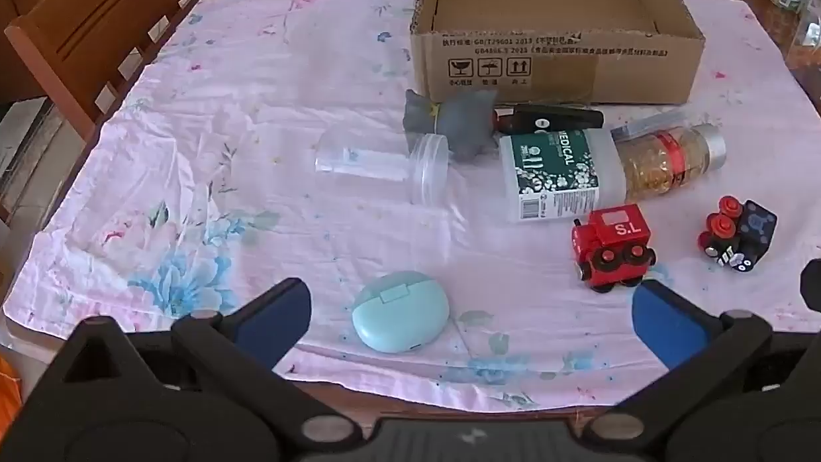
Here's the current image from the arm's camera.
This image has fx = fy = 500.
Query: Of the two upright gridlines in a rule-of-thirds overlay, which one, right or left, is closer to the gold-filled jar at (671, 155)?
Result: Right.
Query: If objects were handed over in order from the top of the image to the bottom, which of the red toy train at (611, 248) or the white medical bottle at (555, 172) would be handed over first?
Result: The white medical bottle.
